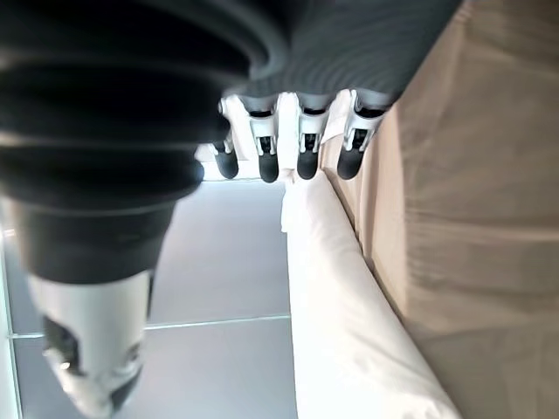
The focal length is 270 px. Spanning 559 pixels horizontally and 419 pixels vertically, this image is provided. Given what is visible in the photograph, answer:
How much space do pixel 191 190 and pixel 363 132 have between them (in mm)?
119

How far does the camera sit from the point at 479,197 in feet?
1.133

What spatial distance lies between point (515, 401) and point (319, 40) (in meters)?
0.487

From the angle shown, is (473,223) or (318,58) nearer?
(318,58)

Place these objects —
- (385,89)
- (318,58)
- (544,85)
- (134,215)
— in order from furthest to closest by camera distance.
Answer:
1. (544,85)
2. (385,89)
3. (318,58)
4. (134,215)

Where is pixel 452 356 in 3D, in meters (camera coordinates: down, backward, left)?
(0.170, -0.351, -0.237)

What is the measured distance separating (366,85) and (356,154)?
74mm

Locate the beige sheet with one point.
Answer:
(472, 200)

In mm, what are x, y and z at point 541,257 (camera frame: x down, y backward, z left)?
(43, -335, -338)

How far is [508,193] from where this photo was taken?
0.339m

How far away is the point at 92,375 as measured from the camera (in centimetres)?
6.0

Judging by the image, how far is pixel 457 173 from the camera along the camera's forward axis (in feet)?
1.145

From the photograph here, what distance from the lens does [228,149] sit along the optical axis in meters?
0.168

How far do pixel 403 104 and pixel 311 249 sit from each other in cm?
28.3

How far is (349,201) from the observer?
499mm

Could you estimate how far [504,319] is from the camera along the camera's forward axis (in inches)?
13.60

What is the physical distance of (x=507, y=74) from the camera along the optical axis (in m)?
0.328

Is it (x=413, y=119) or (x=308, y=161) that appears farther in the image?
(x=413, y=119)
